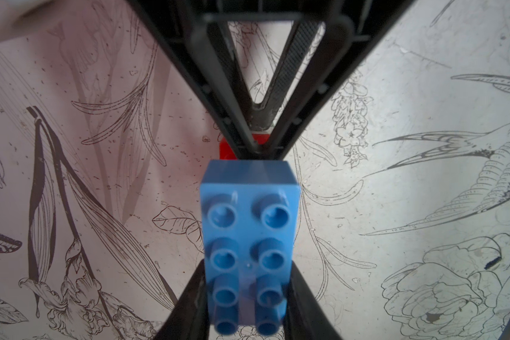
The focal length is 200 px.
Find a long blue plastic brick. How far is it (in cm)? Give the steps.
Pixel: (248, 191)
Endpoints: (204, 247), (292, 248)
Apparent size = √((292 - 204)² + (248 - 247)²) = 88 px
Real size ≈ 2.9 cm
Distance = focal length × real size / apparent size = 200 × 2.9 / 88 = 6.6 cm
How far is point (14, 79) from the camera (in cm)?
15.3
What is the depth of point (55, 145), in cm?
16.9
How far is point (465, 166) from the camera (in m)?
0.157
